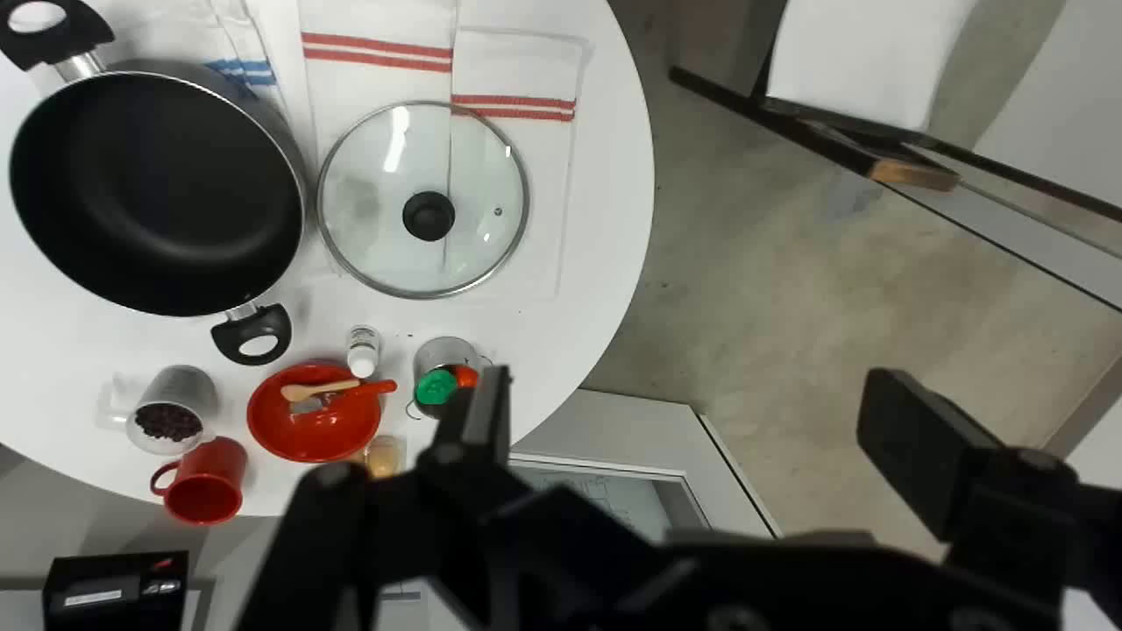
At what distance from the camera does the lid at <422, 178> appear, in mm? 742 mm
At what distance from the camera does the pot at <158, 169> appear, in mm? 678 mm
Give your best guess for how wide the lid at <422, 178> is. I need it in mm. 240 mm
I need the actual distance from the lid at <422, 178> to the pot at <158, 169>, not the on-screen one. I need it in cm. 27.2 cm
